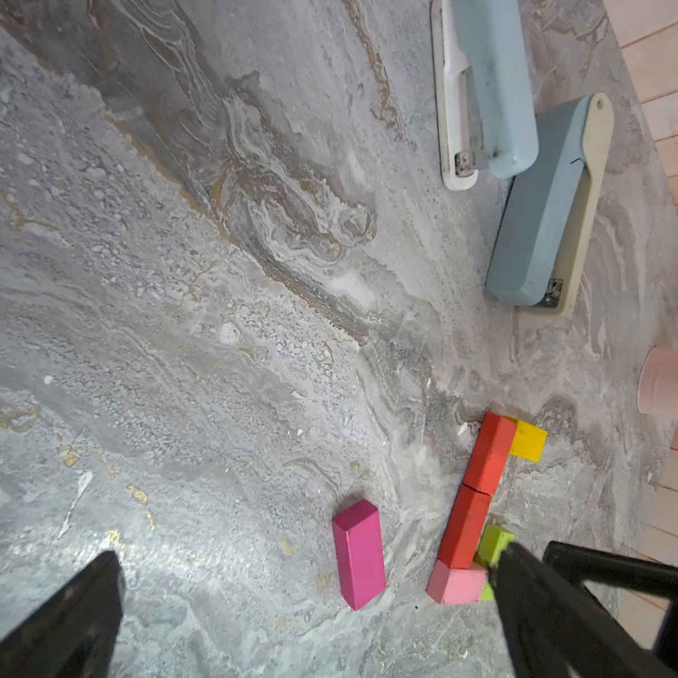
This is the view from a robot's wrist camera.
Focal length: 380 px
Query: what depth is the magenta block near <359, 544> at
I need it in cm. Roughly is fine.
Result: Roughly 24 cm from the viewpoint.
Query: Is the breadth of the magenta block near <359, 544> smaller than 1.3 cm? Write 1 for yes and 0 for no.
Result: 0
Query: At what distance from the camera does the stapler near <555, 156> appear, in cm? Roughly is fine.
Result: About 27 cm from the camera.
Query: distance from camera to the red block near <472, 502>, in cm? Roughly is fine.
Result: It's 30 cm away.
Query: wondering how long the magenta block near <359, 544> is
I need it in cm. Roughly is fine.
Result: Around 6 cm long.
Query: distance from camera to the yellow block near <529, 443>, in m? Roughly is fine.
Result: It's about 0.34 m away.
